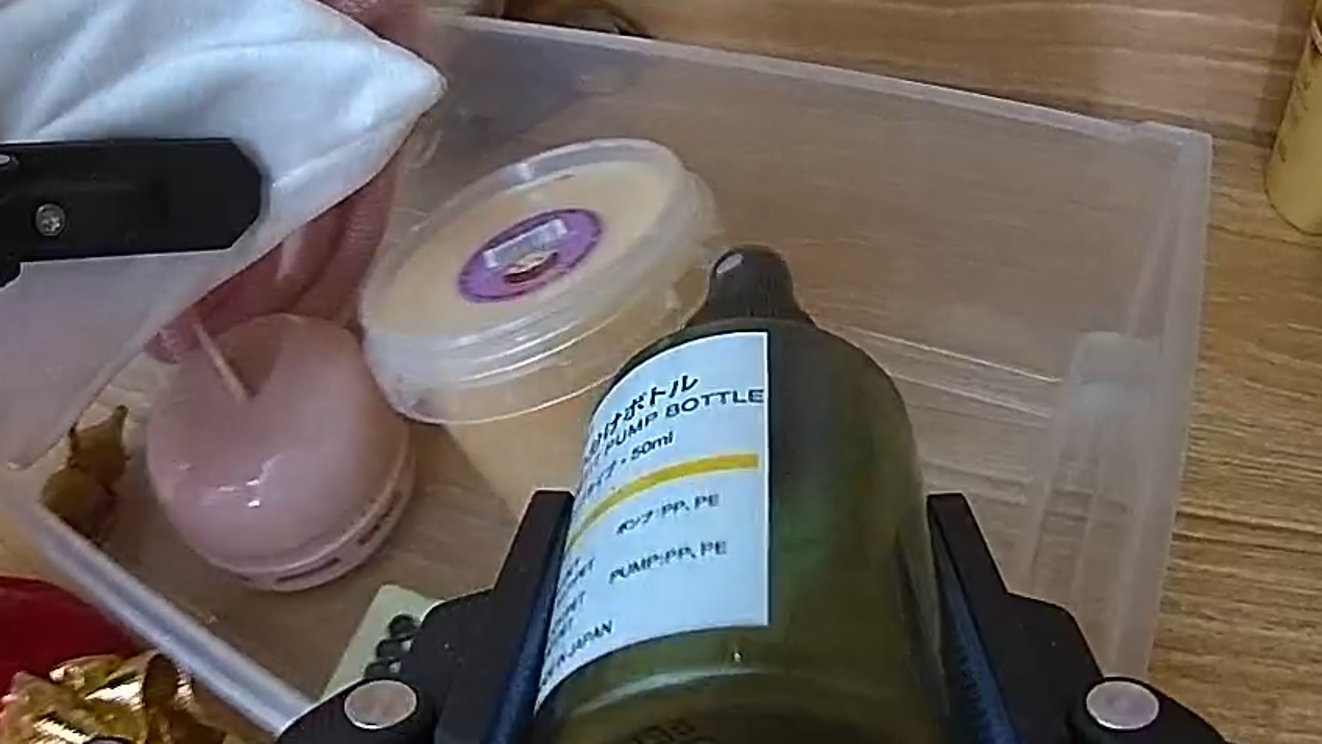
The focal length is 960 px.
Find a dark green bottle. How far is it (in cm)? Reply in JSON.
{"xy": [742, 690], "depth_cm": 7.4}
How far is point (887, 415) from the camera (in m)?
0.10
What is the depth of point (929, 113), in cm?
19.3
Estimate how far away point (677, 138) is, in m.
0.22
